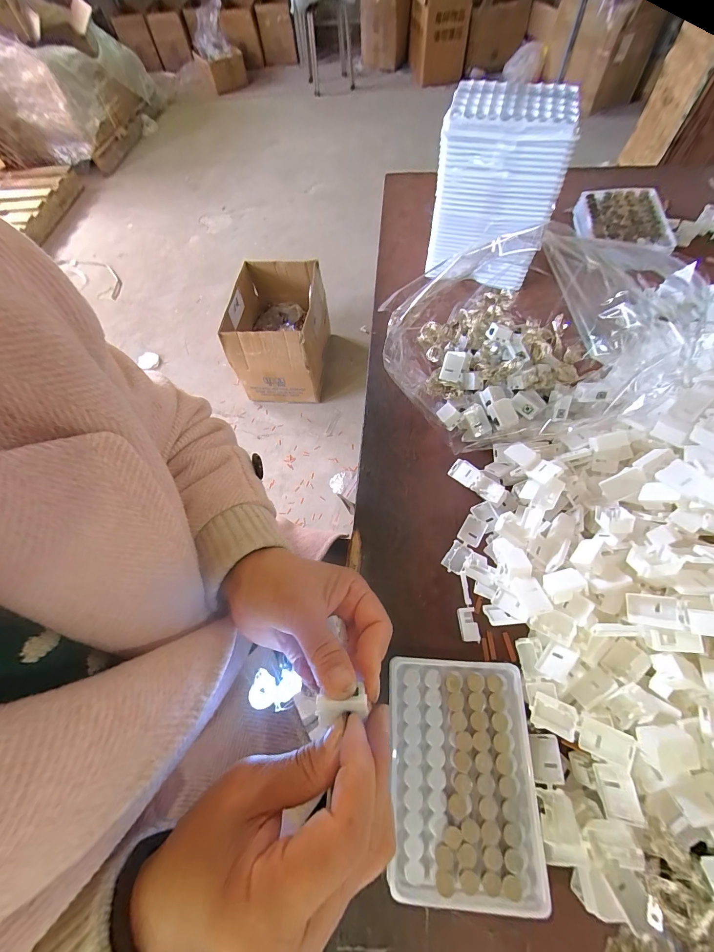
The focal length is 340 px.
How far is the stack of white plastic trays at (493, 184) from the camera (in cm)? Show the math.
Opposite edges: (515, 83), (492, 287)
Physical span ≈ 24.3 cm
Span in pixels = √((515 − 492)² + (287 − 83)²) = 205 px
Distance from the camera = focal length × physical span ÷ span in pixels = 340 × 24.3 ÷ 205 = 40.3 cm
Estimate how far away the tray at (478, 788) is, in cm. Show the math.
Opposite edges: (471, 662), (468, 911)
Physical span ≈ 17.3 cm
Span in pixels = √((471 − 468)² + (911 − 662)²) = 249 px
Distance from the camera = focal length × physical span ÷ span in pixels = 340 × 17.3 ÷ 249 = 23.6 cm
